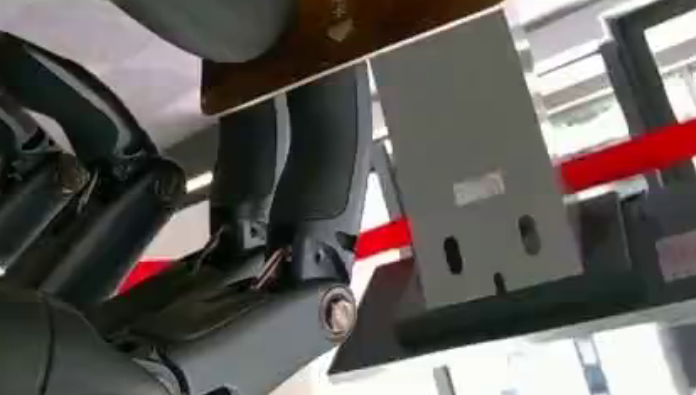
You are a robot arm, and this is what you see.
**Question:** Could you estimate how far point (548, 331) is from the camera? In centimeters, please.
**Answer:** 89.6 centimeters

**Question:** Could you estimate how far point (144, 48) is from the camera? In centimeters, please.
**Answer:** 232.7 centimeters

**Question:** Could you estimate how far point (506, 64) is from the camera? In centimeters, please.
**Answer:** 97.0 centimeters

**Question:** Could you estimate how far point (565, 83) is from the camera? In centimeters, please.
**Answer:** 363.6 centimeters

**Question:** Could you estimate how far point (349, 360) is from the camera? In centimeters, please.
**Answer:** 100.7 centimeters

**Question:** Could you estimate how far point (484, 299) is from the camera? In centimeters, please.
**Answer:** 94.3 centimeters

